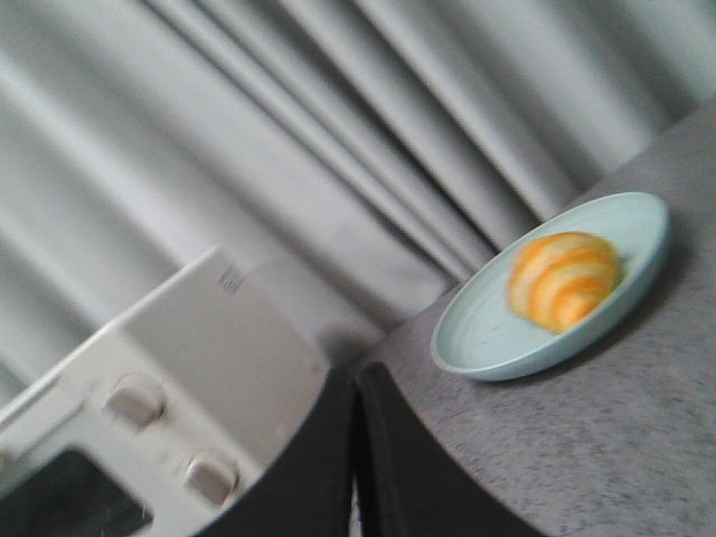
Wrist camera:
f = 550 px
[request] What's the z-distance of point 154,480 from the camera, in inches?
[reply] I'd estimate 16.1 in.
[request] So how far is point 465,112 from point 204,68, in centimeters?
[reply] Around 29.2 cm, point to point.
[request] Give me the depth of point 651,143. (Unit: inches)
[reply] The depth is 22.6 in.
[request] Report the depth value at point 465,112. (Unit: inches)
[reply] It's about 23.4 in away.
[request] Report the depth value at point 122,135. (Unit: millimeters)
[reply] Depth: 644 mm.
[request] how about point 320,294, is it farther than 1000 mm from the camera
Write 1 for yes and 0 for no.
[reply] 0
